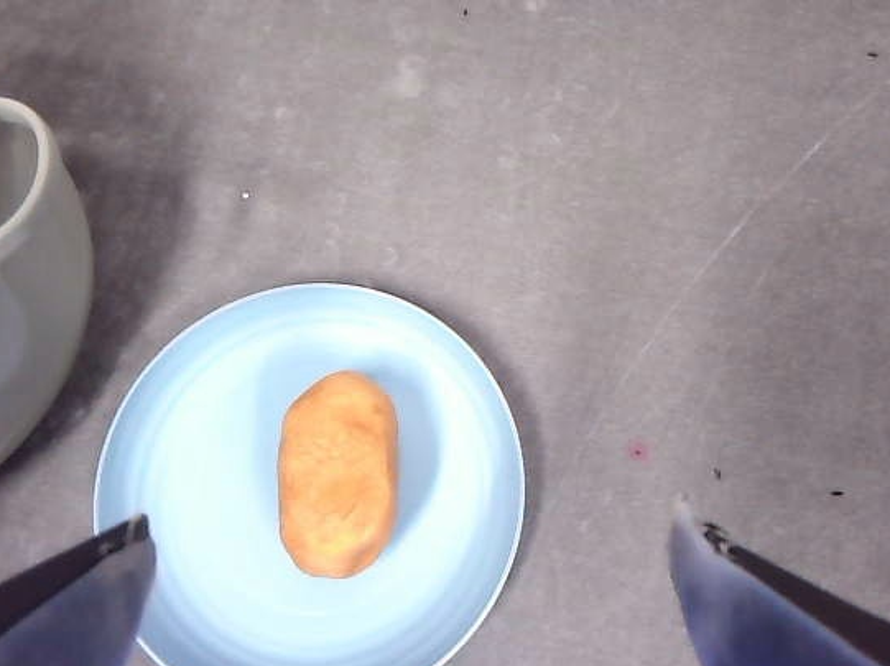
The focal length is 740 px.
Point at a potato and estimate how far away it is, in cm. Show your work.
Pixel: (336, 467)
Endpoints: (338, 372), (338, 578)
Size in pixels = 578 - 372 = 206 px
Real size ≈ 8.9 cm
Distance from the camera = focal length * real size / size in pixels = 740 * 8.9 / 206 = 32.0 cm
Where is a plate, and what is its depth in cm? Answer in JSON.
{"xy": [264, 637], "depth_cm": 34.2}
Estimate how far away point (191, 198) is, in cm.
42.0
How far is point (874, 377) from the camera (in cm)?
36.2
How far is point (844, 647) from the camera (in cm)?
7.4
